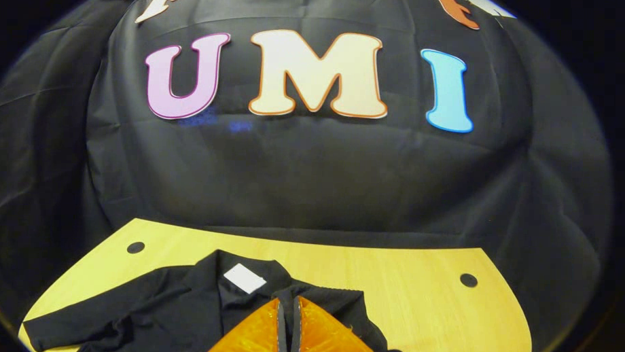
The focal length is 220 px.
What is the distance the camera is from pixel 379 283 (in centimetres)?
36.9

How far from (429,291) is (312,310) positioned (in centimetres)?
36.5

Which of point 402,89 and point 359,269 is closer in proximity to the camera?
point 359,269

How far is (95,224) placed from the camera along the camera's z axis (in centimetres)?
56.6

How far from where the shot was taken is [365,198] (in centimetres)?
60.5

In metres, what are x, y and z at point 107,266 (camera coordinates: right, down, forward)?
(-0.461, 0.201, 0.301)

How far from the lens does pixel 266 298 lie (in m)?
0.30

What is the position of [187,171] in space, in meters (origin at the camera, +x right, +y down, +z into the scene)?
(-0.359, -0.030, 0.585)

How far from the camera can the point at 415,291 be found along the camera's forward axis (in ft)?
1.12

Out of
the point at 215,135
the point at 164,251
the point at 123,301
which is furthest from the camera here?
the point at 215,135

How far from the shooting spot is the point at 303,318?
9.8 cm

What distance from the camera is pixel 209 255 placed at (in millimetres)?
387

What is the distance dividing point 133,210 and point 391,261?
0.88m

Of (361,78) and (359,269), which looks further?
(361,78)

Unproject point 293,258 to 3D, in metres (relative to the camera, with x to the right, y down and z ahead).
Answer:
(-0.038, 0.195, 0.441)

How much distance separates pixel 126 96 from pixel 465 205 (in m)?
1.18

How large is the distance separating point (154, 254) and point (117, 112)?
57.8 centimetres

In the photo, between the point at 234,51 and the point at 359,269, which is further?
the point at 234,51

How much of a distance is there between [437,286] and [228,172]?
602mm

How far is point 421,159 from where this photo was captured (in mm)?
569

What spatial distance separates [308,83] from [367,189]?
349 mm

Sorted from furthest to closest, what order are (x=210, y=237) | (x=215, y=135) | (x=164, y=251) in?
(x=215, y=135) > (x=210, y=237) > (x=164, y=251)

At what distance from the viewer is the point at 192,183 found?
59.5 cm
